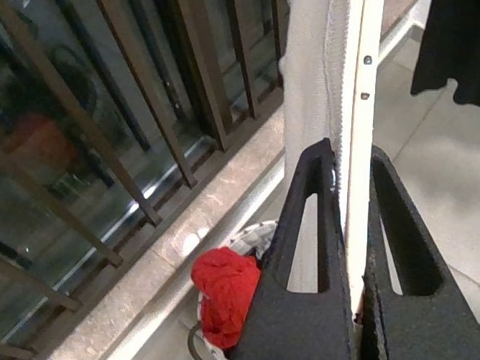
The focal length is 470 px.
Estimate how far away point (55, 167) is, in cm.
80.3
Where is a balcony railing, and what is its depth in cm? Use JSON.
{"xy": [62, 47], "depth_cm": 70.0}
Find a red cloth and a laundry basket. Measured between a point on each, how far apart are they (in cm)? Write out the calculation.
Red cloth: at (225, 271), depth: about 100.4 cm
Laundry basket: at (251, 241), depth: about 112.6 cm
Difference across the image: about 6.4 cm
Depth difference = 112.6 - 100.4 = 12.2 cm
Distance = sqrt(difference across the image^2 + depth difference^2) = sqrt(6.4^2 + 12.2^2) = 13.8 cm
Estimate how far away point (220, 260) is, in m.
1.014
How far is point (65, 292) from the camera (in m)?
1.006
